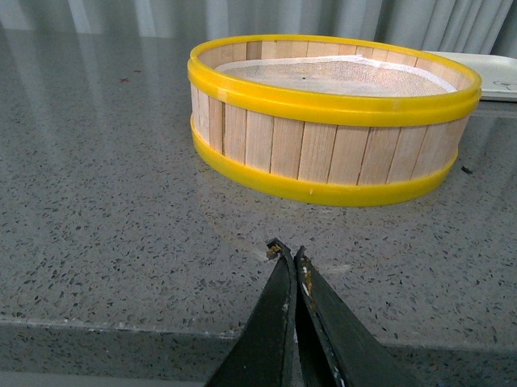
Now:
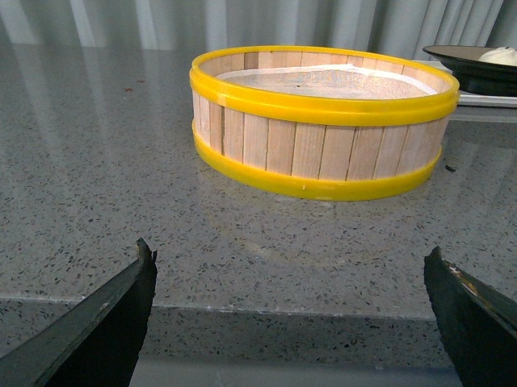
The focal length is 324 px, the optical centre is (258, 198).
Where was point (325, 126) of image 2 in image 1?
[337, 127]
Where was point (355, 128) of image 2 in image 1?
[369, 129]
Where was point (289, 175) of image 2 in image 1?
[295, 178]
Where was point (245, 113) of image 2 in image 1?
[247, 110]
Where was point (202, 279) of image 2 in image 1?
[199, 298]
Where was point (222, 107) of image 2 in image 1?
[223, 103]
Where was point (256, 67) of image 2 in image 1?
[259, 57]
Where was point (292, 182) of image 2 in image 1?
[298, 186]
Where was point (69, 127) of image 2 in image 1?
[59, 121]
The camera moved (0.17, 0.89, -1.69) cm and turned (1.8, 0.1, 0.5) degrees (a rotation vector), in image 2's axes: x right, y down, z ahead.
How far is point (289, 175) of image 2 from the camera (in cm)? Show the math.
Same point in image 1: (295, 178)
Lens distortion: small
Corrected for the turn = (295, 178) rotated by (-1.8, -0.1, -0.5) degrees = (294, 188)
Parallax in y = 188 - 175 = 13 px
Pixels from centre = 188 - 198 = -10 px
Depth = (focal length × move down - pixels from centre × move ahead) / parallax = (324 × 0.89 - (-10) × (-1.69)) / 13 = (288.36 - 16.9) / 13 = 271.46 / 13 = 20.9 cm
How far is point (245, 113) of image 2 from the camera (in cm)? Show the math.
Same point in image 1: (247, 110)
Lens distortion: small
Corrected for the turn = (247, 110) rotated by (-1.8, -0.1, -0.5) degrees = (246, 121)
Parallax in y = 121 - 113 = 8 px, too small to triangulate
Depth ≈ 20.2 cm
